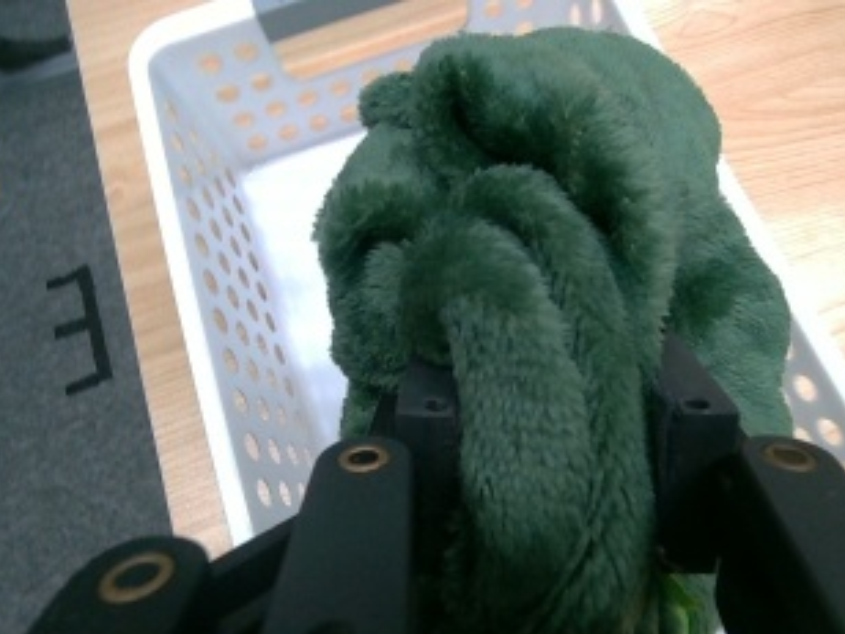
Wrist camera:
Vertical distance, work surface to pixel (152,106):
3.0in.
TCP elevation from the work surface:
5.1in.
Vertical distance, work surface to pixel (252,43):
2.5in.
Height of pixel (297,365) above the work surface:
0.0in.
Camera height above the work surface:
9.4in.
